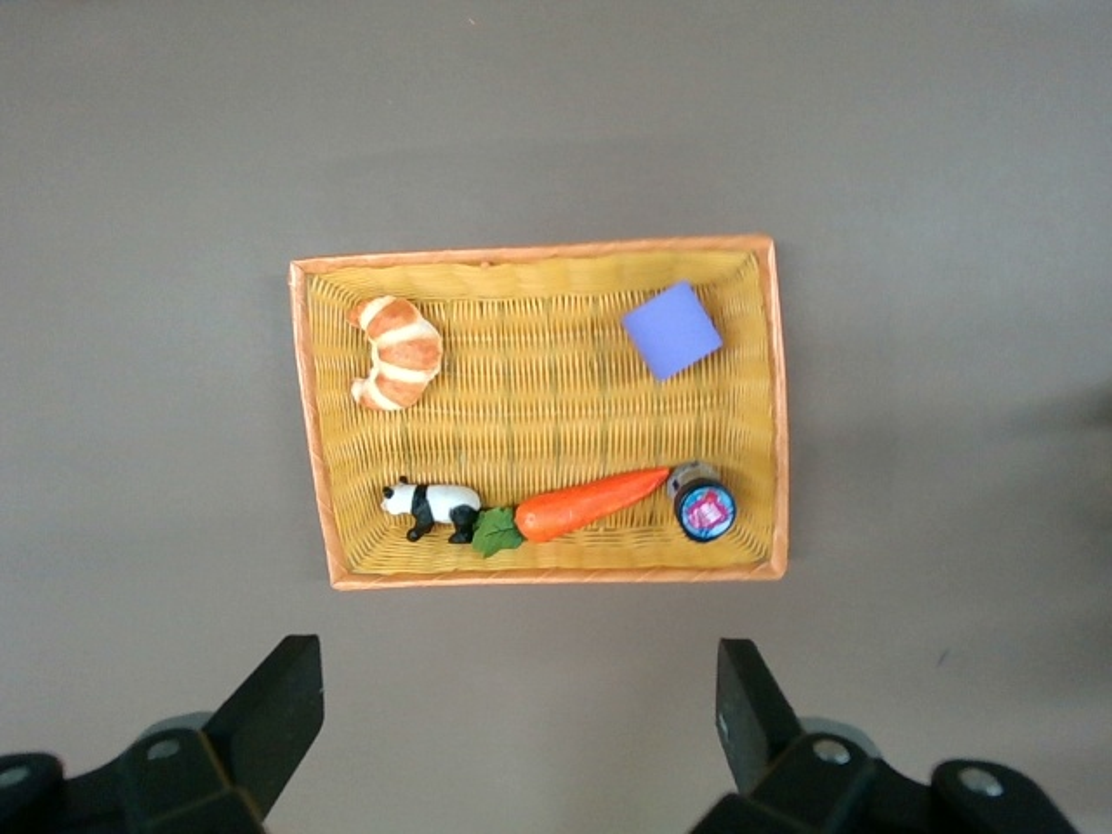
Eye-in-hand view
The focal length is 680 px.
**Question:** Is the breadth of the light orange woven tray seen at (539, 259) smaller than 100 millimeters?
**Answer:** no

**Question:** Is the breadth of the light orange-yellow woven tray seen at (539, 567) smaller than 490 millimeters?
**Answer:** yes

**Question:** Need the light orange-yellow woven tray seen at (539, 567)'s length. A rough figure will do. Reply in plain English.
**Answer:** Roughly 399 millimeters.

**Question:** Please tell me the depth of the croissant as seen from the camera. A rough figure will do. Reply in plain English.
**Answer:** About 567 millimeters from the camera.

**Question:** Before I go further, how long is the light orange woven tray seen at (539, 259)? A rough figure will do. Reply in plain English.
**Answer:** About 399 millimeters, I think.

